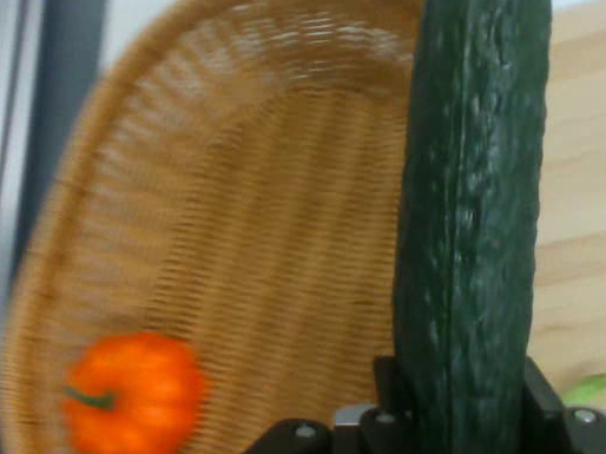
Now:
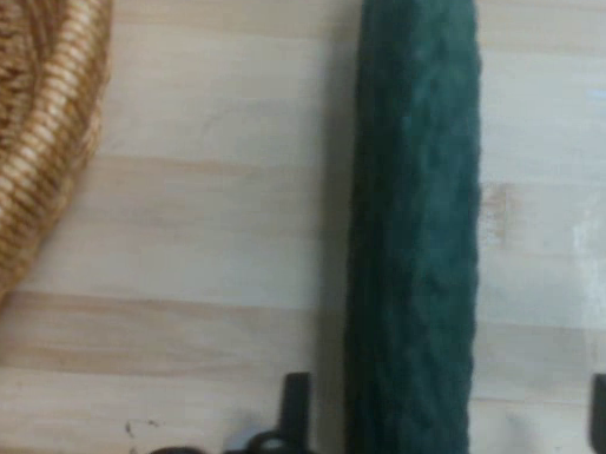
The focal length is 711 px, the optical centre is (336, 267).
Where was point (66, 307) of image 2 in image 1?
hidden
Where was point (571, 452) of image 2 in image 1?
out of view
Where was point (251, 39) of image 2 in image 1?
hidden
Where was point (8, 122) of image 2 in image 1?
hidden
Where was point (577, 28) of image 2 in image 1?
out of view
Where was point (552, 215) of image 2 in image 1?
out of view
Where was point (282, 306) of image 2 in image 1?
out of view
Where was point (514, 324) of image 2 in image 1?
out of view
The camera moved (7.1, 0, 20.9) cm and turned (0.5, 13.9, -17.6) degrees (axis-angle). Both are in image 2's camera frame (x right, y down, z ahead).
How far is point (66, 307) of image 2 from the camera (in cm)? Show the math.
Same point in image 1: hidden, so can't triangulate
Estimated depth: about 22.0 cm
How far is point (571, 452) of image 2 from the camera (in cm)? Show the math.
Same point in image 1: out of view, so can't triangulate
Estimated depth: about 21.7 cm
